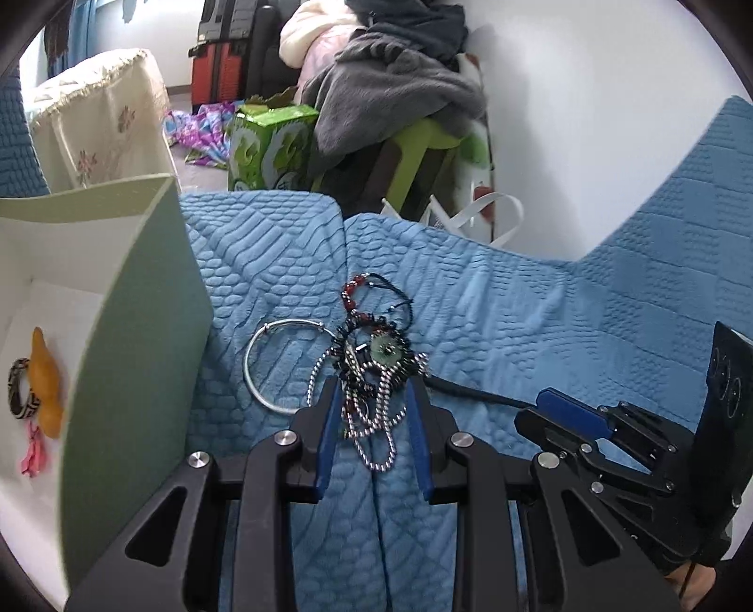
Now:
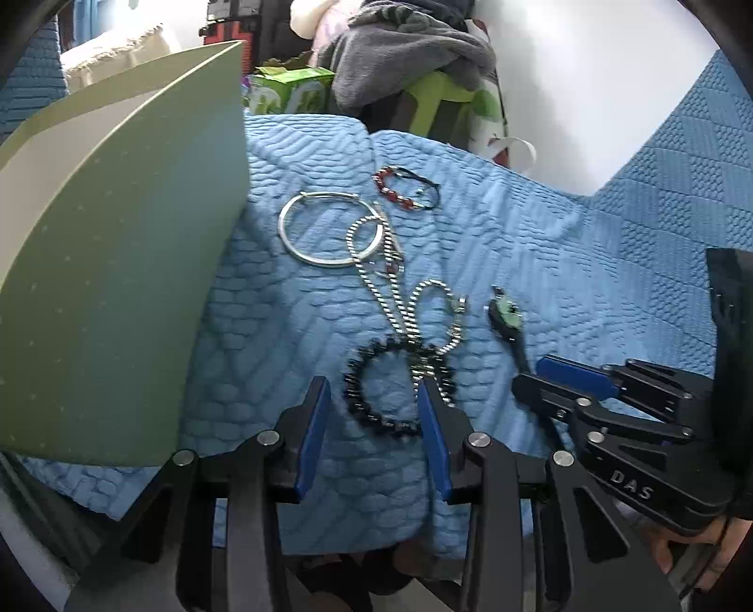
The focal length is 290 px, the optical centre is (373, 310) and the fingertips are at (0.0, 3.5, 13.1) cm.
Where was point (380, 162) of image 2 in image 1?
[351, 265]
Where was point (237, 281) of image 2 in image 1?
[210, 427]
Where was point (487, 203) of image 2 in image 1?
[465, 305]
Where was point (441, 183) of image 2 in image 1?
[416, 289]
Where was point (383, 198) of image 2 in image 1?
[351, 322]
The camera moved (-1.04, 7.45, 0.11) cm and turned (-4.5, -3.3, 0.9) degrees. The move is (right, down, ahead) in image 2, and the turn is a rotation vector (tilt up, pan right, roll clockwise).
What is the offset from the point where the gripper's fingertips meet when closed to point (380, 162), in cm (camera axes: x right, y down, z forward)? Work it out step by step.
Same point in image 1: (351, 265)
Lens distortion: too large to triangulate
Depth ≈ 22.7 cm
Right of the camera ≈ 0.6 cm
Down from the camera ≈ -12.8 cm
Offset = (right, down, depth) − fingertips = (0.6, -12.8, 22.7) − (0.0, 3.5, 13.1) = (0.6, -16.3, 9.6) cm
Would the fingertips close on that exact spot? no
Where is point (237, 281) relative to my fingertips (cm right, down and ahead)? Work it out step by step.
Same point in image 1: (210, 427)
Lens distortion: too large to triangulate
Depth ≈ 14.8 cm
Right of the camera ≈ -7.5 cm
Down from the camera ≈ -1.6 cm
Offset = (right, down, depth) − fingertips = (-7.5, -1.6, 14.8) − (0.0, 3.5, 13.1) = (-7.5, -5.1, 1.7) cm
Would the fingertips close on that exact spot? no
